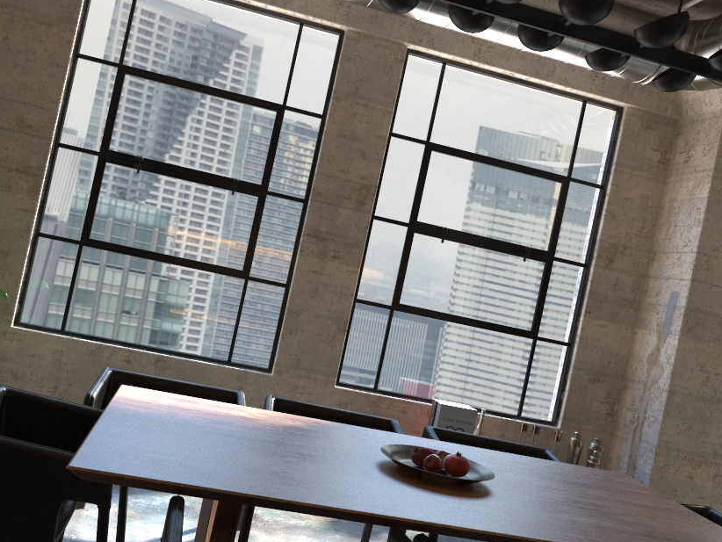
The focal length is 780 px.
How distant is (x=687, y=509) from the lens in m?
3.27

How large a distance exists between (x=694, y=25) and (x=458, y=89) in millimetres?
1646

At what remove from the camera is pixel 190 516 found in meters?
4.12

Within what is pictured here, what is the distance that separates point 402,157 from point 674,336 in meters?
2.33

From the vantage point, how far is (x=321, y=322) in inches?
221

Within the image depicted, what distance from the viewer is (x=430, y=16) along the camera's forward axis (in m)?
5.09

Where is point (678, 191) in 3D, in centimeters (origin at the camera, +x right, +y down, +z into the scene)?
(240, -60, 589)

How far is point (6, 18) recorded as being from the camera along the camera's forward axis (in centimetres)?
515

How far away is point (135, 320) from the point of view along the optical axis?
5.43 m

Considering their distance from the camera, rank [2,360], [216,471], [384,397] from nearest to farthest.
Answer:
[216,471] → [2,360] → [384,397]

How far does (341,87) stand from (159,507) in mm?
3091

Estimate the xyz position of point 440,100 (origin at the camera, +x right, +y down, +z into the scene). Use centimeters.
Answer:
(59, -127, 580)

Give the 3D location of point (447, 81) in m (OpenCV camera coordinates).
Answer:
(0.64, -1.41, 5.80)

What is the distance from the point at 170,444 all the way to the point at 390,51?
387cm

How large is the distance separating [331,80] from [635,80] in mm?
2139

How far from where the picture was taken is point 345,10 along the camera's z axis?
5512 mm

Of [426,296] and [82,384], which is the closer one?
[82,384]

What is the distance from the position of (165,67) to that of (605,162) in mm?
3375

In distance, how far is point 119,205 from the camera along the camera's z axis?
17.7 feet

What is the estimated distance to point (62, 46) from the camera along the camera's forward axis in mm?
5218

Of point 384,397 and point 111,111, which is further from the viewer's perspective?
point 384,397

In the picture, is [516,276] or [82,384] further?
[516,276]

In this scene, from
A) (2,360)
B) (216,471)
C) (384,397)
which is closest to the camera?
(216,471)
